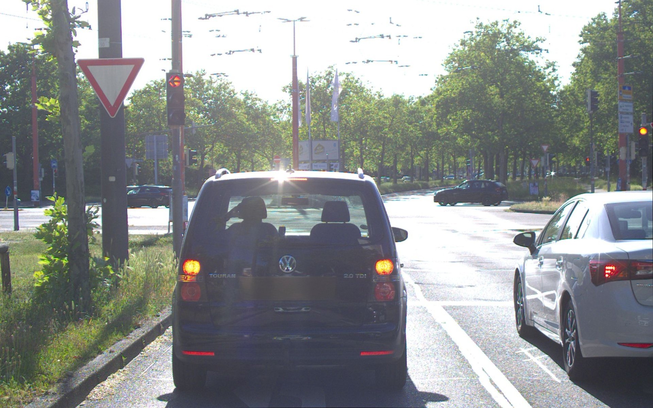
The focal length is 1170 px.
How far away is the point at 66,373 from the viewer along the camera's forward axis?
8.44 meters

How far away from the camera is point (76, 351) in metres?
9.45

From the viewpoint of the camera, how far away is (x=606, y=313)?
838 cm

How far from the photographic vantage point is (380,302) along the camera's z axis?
8035 millimetres

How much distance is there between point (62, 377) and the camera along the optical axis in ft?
27.2

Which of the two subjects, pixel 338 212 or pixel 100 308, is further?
pixel 100 308

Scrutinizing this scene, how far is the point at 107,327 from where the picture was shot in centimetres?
1099

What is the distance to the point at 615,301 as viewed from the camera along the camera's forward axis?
831cm

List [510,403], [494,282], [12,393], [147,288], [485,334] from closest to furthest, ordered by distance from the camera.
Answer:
[12,393] < [510,403] < [485,334] < [147,288] < [494,282]

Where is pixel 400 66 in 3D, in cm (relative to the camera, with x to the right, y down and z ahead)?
(255, -441, 3884)

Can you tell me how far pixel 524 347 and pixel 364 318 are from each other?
12.0ft

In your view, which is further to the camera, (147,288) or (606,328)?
(147,288)

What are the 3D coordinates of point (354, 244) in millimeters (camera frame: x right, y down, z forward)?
(206, 308, 8010)

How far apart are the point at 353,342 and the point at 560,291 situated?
252 centimetres

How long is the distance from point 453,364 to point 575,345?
110 centimetres

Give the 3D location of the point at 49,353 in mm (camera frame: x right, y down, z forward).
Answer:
(-2187, 1215, 9290)

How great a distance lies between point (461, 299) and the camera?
15.6 metres

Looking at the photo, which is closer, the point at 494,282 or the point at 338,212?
the point at 338,212

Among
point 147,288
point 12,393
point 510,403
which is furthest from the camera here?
point 147,288

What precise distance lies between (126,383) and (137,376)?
1.04 ft

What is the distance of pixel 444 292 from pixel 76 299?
6.44m

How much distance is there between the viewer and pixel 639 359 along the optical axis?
8128 millimetres

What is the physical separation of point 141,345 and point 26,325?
120cm
